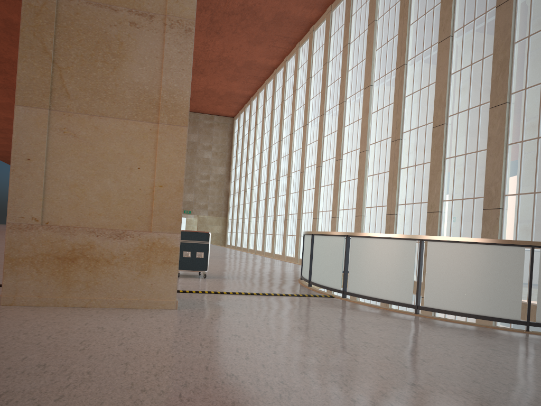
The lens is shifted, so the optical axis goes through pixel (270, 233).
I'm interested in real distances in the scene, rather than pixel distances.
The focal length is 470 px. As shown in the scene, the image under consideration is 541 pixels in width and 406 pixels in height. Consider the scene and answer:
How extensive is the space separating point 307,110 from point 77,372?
32.1 meters

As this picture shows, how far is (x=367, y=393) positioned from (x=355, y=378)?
0.50 meters

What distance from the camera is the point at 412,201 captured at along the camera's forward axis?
20.6 m

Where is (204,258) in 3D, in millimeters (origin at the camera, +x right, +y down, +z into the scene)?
(-2152, 821, 15297)

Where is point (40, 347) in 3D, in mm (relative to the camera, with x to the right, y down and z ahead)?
(-2769, 1373, 5639)

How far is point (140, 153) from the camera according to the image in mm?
8820

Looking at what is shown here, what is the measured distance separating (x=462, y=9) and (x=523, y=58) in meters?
4.50

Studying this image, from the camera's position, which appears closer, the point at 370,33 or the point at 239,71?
the point at 370,33

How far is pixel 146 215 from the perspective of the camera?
887cm

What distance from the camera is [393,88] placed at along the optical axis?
2289 cm

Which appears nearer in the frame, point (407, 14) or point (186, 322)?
point (186, 322)

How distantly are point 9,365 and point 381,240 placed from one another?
846 centimetres

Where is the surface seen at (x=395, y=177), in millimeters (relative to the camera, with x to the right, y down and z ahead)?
(5855, -2612, 21909)

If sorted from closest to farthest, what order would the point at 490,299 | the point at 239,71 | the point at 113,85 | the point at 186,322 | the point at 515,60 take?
the point at 186,322
the point at 113,85
the point at 490,299
the point at 515,60
the point at 239,71

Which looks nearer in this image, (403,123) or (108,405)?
(108,405)

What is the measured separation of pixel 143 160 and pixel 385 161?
16.6 metres

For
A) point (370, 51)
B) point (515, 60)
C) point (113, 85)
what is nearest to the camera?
point (113, 85)

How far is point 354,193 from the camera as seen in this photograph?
86.5 feet

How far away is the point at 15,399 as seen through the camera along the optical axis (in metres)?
3.95

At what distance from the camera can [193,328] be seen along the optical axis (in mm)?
7336

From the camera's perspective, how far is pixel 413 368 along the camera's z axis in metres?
5.82

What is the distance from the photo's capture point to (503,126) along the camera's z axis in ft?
50.8

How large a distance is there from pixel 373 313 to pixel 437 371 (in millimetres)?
4393
